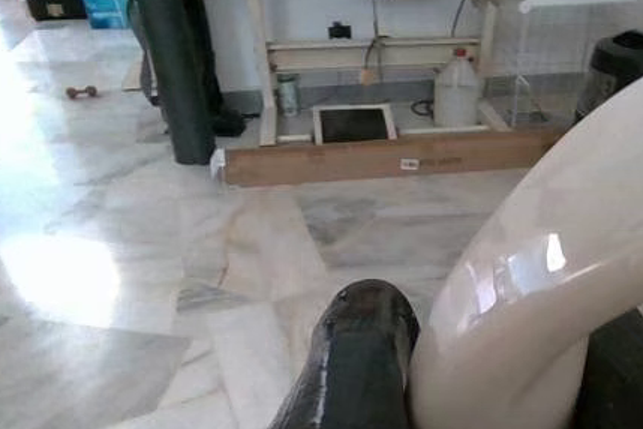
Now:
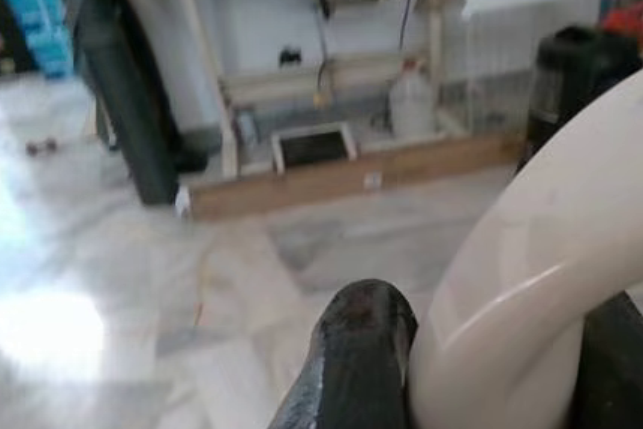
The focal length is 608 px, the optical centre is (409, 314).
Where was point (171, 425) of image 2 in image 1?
[186, 380]
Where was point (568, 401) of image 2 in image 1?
on the gripper
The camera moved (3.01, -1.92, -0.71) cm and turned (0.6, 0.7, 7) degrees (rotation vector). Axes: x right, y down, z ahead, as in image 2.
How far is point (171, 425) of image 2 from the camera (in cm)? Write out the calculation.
In image 1: (186, 380)
Lens distortion: small
Corrected for the turn = (186, 380) rotated by (-0.6, -0.7, -7) degrees = (187, 414)
Disparity in x = 187 - 171 = 16 px
Pixels from centre = 187 - 409 = -222 px
Depth = (focal length · move right - pixels from centre · move ahead) / disparity = (608 · 3.01 - (-222) · (-0.71)) / 16 = (1830.08 - 157.62) / 16 = 1672.46 / 16 = 104.5 cm
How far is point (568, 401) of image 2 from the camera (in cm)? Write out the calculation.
In image 1: it moves with the camera, so can't triangulate
Depth by eye ≈ 6.8 cm
